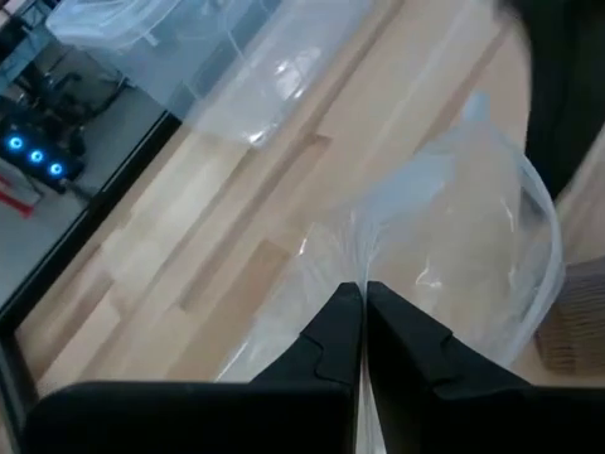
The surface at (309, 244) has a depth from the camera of twelve inches.
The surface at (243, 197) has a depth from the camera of fourteen inches.
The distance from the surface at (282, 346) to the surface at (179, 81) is eight inches.
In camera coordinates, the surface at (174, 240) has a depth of fifteen inches.
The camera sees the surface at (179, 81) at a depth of twelve inches.
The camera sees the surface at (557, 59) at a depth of five inches.
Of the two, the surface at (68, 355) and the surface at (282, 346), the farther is the surface at (68, 355).
